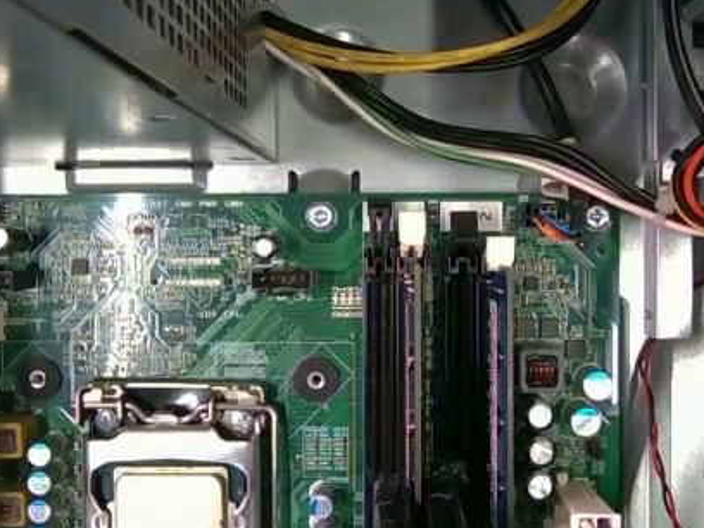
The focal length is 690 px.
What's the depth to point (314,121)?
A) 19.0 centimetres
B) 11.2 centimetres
A) 19.0 centimetres
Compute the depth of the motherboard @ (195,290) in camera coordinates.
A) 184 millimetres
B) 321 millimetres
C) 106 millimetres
A) 184 millimetres
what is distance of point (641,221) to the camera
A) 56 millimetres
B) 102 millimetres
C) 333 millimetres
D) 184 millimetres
D) 184 millimetres
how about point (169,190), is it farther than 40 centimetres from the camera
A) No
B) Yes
A) No
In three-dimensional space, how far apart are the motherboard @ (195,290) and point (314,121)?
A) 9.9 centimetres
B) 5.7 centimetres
B) 5.7 centimetres
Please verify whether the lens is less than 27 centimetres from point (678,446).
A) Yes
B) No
A) Yes
